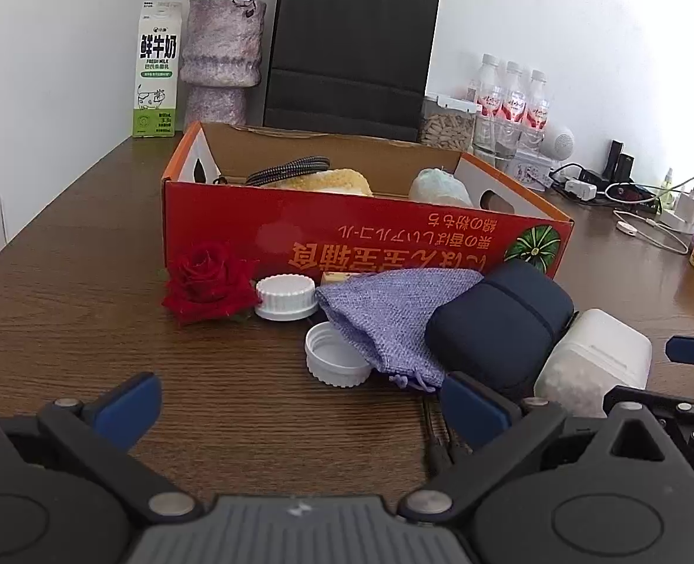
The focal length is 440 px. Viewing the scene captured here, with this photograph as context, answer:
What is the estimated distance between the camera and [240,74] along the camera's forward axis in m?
0.609

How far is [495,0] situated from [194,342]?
0.840 meters

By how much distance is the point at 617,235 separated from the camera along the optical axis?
0.624 metres

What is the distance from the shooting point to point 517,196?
420 millimetres

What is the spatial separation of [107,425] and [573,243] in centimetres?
56.7

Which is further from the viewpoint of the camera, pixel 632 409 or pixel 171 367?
pixel 171 367

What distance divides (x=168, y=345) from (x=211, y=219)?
8.7cm

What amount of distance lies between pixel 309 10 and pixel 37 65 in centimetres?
53.3

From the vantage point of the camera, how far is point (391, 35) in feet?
2.026

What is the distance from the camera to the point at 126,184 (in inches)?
17.32

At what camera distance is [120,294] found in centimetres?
26.4

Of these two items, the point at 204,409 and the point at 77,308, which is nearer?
the point at 204,409

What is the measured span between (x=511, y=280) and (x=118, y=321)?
0.258 metres

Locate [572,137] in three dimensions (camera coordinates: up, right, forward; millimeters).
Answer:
(298, 483, 806)

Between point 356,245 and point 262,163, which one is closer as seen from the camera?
point 356,245

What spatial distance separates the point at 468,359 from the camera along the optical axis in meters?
0.228

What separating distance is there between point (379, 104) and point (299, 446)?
606 mm

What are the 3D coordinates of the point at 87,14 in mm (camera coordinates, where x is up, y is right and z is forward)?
(490, -462, 587)

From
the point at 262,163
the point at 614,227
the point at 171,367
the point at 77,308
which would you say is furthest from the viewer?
the point at 614,227

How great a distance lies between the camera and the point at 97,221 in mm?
349

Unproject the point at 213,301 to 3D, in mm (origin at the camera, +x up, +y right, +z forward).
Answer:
(-11, -77, 247)

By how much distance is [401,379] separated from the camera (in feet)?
0.682

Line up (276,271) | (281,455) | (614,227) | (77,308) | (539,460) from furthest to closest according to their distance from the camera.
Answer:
(614,227) → (276,271) → (77,308) → (281,455) → (539,460)
